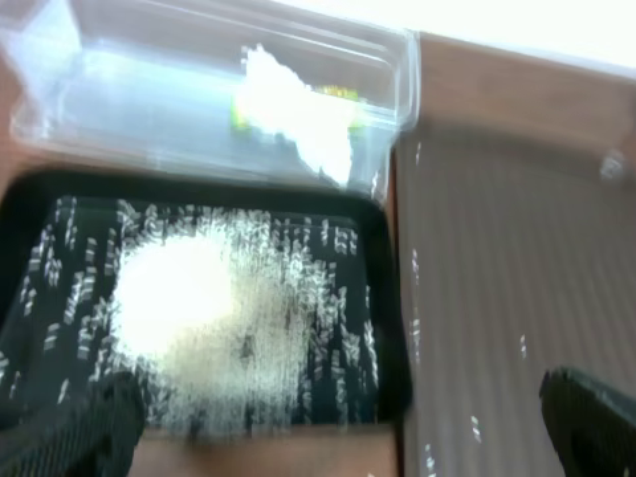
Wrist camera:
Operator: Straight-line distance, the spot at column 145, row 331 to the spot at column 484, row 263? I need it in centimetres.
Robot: 28.3 centimetres
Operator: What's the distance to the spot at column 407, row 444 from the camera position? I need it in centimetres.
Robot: 28.3 centimetres
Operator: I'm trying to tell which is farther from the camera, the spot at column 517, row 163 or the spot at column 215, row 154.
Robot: the spot at column 517, row 163
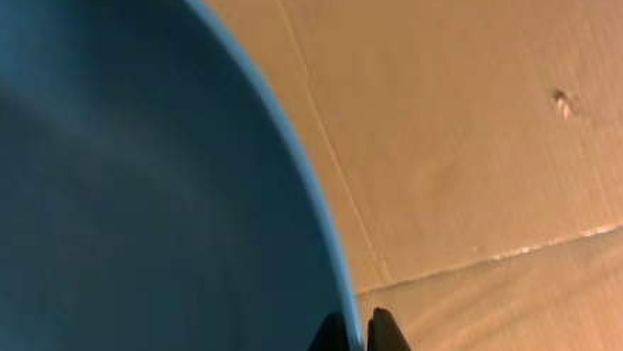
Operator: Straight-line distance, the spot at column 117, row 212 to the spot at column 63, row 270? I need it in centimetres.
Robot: 2.8 centimetres
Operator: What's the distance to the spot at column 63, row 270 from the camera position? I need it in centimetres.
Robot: 15.5 centimetres
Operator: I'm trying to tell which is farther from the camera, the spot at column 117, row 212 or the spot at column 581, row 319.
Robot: the spot at column 581, row 319
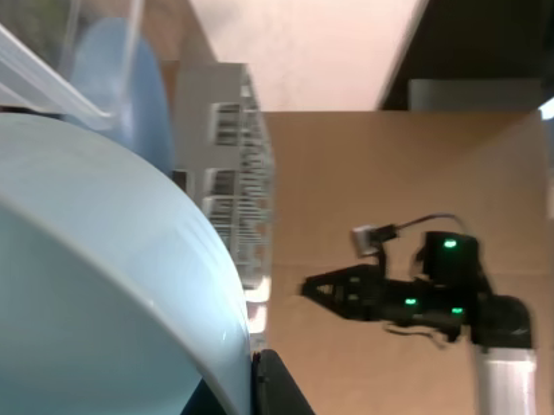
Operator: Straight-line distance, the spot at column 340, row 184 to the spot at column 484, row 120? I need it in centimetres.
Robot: 39.6 centimetres
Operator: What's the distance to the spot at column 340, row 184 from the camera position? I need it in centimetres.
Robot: 113.6 centimetres
